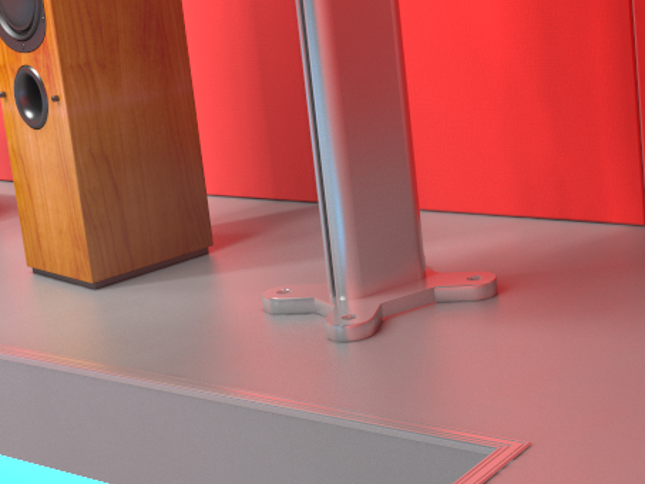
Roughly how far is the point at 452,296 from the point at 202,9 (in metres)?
0.97

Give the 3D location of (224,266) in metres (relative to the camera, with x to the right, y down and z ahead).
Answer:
(-0.15, 0.04, 2.02)

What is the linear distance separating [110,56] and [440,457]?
93 centimetres

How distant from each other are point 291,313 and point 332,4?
1.40 feet

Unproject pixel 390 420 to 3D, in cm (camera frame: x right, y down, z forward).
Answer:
(7, 19, 134)

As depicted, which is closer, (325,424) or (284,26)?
(325,424)

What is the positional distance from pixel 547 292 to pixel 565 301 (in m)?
0.05

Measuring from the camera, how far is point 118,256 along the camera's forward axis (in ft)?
6.55

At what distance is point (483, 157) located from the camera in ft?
6.93

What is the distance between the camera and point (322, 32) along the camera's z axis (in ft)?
5.28

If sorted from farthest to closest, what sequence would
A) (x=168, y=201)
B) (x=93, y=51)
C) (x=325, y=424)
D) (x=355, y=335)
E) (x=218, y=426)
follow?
(x=168, y=201) → (x=93, y=51) → (x=355, y=335) → (x=218, y=426) → (x=325, y=424)

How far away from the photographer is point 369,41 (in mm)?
1642

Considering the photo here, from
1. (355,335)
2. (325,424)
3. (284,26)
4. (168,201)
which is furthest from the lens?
(284,26)

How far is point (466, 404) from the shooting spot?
4.49 ft

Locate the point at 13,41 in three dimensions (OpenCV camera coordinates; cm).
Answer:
(-48, -31, 197)

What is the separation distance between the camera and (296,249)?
2070 millimetres

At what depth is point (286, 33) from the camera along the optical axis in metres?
2.31

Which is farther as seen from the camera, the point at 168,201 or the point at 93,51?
the point at 168,201

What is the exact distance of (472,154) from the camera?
212 cm

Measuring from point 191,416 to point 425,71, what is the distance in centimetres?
86

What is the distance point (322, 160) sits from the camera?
5.44 ft

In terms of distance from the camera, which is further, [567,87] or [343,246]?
[567,87]

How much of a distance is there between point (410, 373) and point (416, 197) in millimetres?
331
